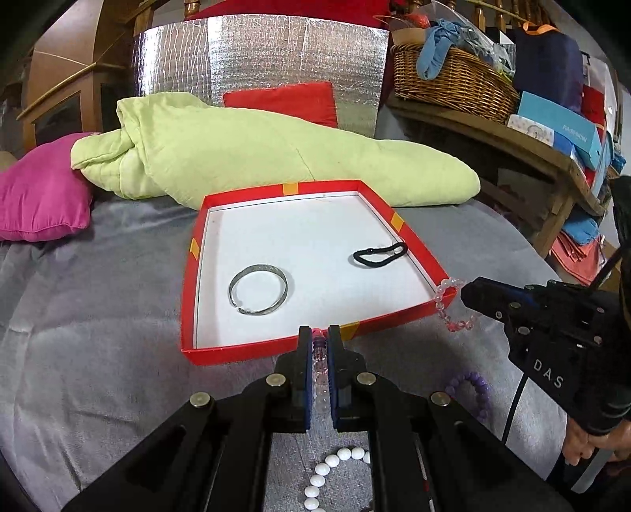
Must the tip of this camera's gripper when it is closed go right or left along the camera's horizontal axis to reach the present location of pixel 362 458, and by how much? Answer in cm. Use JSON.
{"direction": "right", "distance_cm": 3.4}

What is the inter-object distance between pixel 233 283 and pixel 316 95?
2.700ft

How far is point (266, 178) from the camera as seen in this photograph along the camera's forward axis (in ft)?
1.18

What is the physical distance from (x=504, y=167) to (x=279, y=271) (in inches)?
37.18

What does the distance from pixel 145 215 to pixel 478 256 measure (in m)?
0.59

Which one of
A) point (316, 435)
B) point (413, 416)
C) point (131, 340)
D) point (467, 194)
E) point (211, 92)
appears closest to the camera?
point (413, 416)

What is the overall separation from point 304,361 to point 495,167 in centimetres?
103.0

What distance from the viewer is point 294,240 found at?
1.007ft

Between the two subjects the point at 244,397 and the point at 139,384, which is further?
the point at 139,384

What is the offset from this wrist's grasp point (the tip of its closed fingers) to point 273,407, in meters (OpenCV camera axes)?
(-0.014, 0.011, -0.059)

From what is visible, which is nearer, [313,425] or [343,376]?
[343,376]

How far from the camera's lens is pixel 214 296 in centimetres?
23.9

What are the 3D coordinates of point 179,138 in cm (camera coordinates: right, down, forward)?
(-20.7, -20.2, 28.7)

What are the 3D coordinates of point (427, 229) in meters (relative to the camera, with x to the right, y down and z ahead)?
(0.193, -0.071, 0.383)

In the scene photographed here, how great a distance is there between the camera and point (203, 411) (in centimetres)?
6.1

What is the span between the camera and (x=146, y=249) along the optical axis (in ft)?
0.97

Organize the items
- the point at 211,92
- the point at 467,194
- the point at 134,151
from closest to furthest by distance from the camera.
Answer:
1. the point at 134,151
2. the point at 467,194
3. the point at 211,92

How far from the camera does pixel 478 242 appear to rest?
14.70 inches

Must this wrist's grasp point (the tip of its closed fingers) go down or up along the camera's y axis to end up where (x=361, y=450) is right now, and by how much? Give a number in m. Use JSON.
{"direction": "down", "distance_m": 0.090}

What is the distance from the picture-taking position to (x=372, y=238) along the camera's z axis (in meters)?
0.32

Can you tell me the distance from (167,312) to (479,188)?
651 millimetres

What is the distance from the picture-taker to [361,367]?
0.09 metres

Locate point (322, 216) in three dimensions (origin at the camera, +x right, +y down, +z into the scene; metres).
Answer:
(0.010, -0.081, 0.351)

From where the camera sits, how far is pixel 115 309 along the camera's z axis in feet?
0.67

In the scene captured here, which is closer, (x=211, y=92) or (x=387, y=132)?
(x=211, y=92)

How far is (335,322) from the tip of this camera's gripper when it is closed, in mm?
95

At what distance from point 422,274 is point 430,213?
0.750ft
